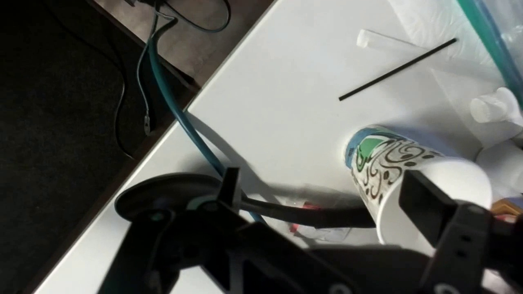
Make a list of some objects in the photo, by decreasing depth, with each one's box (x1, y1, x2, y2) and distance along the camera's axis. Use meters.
1. clear plastic bag: [284, 186, 351, 243], 0.341 m
2. white plastic tube: [470, 87, 523, 126], 0.292 m
3. white plastic tube: [357, 29, 503, 83], 0.275 m
4. patterned paper cup: [345, 126, 492, 254], 0.250 m

